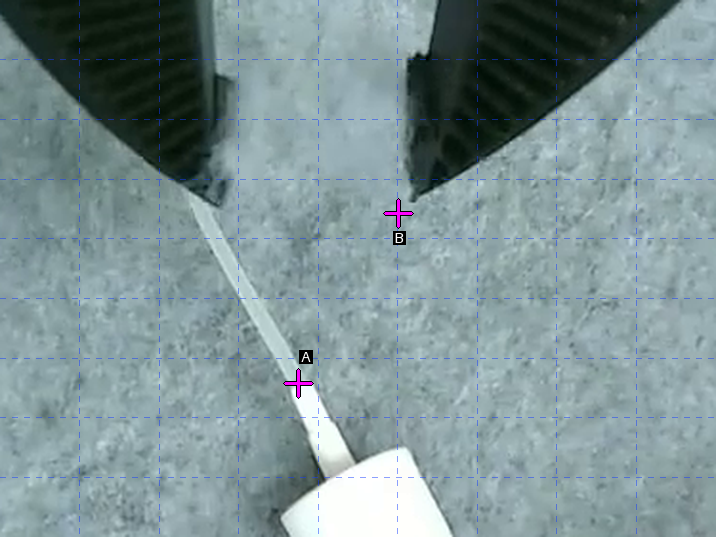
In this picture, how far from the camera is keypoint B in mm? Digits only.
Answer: 174
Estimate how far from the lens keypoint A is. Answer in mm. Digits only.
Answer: 157
